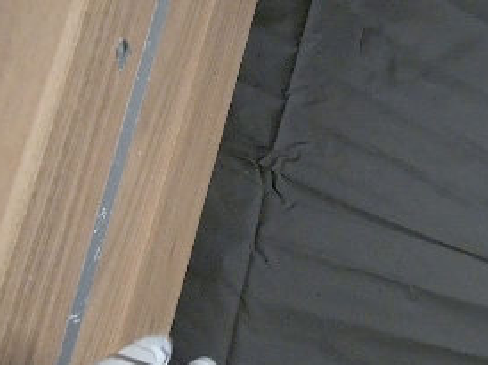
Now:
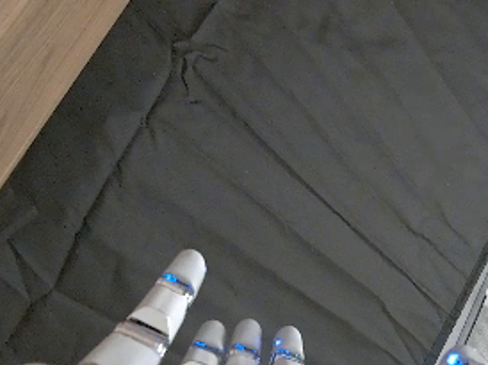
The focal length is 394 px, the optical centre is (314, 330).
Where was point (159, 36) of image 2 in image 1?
[246, 162]
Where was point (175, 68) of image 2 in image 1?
[266, 184]
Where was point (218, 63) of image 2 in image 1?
[302, 158]
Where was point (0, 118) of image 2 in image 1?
[151, 322]
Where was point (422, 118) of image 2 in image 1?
out of view
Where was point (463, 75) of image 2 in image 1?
out of view
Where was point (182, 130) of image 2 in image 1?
[288, 239]
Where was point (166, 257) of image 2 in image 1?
out of view
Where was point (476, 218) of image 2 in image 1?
out of view
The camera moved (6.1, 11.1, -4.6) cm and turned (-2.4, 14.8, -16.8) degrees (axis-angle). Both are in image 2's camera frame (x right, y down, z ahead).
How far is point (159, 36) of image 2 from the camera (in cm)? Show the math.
In image 1: (246, 162)
Lens distortion: small, but non-square pixels can throw off triangulation
Depth by eye: about 60.9 cm
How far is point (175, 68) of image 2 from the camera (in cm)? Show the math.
In image 1: (266, 184)
Lens distortion: small, but non-square pixels can throw off triangulation
Depth by eye: about 62.7 cm
